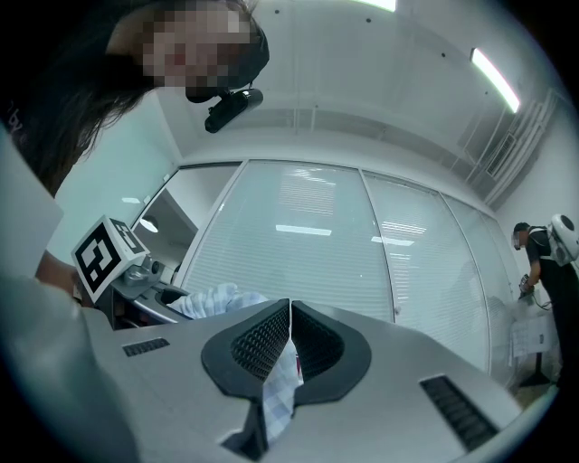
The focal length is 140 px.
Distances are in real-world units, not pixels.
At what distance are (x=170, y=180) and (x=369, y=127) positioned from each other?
114.07 inches

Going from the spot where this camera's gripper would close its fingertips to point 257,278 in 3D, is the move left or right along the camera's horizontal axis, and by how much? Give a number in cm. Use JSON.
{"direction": "left", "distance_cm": 14.6}

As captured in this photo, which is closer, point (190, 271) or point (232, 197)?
point (190, 271)

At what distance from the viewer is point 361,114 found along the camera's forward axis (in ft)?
5.17

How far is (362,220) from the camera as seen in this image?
0.83m

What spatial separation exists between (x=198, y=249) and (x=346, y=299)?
801mm

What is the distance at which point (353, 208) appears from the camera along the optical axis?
88.5 centimetres

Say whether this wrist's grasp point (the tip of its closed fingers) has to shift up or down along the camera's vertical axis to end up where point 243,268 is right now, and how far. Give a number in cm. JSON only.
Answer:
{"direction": "down", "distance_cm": 13.1}

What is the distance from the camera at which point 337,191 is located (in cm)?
97.8

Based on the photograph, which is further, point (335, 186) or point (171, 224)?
point (171, 224)

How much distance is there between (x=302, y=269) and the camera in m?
0.64

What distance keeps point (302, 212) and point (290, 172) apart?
0.46m

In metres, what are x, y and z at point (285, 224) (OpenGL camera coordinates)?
(-0.028, 0.033, -0.788)

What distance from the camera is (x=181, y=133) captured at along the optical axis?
130.3cm

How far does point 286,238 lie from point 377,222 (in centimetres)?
61.5

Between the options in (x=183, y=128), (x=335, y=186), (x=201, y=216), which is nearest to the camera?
(x=335, y=186)

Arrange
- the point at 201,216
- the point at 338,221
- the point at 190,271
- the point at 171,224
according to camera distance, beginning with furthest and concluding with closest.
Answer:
the point at 171,224, the point at 201,216, the point at 338,221, the point at 190,271

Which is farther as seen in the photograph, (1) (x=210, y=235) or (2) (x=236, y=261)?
(1) (x=210, y=235)

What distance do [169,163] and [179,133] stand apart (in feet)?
1.89

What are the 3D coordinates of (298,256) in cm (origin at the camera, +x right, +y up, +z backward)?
(4.4, -13.1, -68.0)

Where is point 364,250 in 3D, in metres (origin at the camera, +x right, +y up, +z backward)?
(0.413, -0.110, -0.707)

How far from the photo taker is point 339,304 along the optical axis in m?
0.55

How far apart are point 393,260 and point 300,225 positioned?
0.59 meters

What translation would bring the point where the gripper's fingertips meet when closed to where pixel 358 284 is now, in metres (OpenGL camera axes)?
(0.340, -0.210, -0.494)

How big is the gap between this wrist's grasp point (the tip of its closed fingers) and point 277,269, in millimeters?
551

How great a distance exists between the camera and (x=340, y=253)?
694mm

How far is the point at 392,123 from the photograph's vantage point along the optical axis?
1.55 meters
